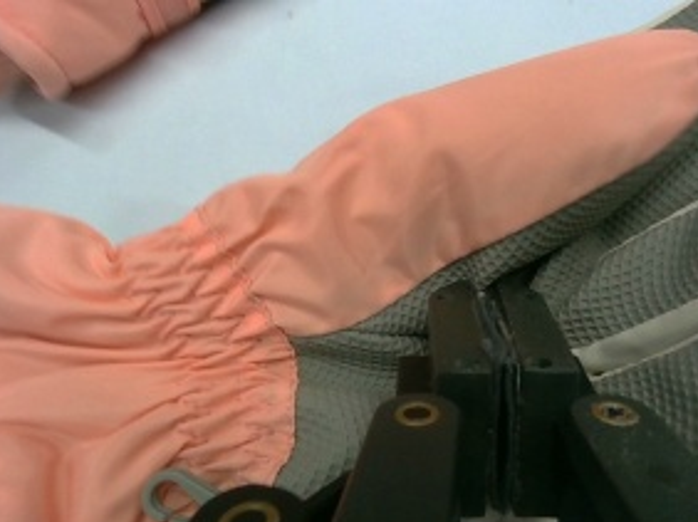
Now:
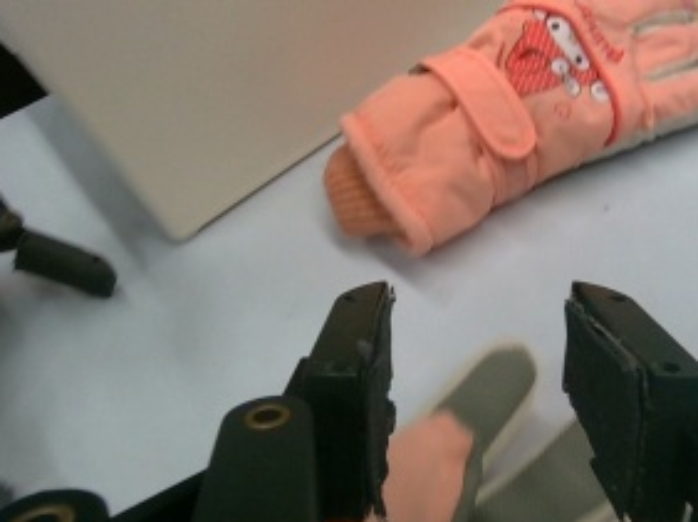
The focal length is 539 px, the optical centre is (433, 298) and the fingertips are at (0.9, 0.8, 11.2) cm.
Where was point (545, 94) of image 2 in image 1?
out of view
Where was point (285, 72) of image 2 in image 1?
out of view
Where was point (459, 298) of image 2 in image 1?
[123, 141]
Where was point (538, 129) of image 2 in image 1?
out of view
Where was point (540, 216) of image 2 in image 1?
[218, 38]
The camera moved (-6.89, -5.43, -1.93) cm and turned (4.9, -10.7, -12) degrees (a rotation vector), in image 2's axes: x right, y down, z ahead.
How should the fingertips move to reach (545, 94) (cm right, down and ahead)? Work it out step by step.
Same point in image 1: out of view, so can't triangulate
Depth by eye ~ 22.0 cm
Right of the camera = (x - centre x) * depth / focal length = (545 - 433) * 22.0 / 539 = 4.6 cm
Down from the camera = (y - centre y) * depth / focal length = (94 - 298) * 22.0 / 539 = -8.3 cm
From the fingertips = (right, down, depth) - fingertips = (4.6, -8.3, 22.0) - (0.9, 0.8, 11.2) = (3.7, -9.1, 10.8) cm
Between the fingers? no
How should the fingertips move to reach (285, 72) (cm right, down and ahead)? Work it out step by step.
Same point in image 1: out of view, so can't triangulate
Depth by eye ~ 25.6 cm
Right of the camera = (x - centre x) * depth / focal length = (285 - 433) * 25.6 / 539 = -7.0 cm
Down from the camera = (y - centre y) * depth / focal length = (72 - 298) * 25.6 / 539 = -10.7 cm
From the fingertips = (right, down, depth) - fingertips = (-7.0, -10.7, 25.6) - (0.9, 0.8, 11.2) = (-7.9, -11.5, 14.4) cm
Between the fingers? no
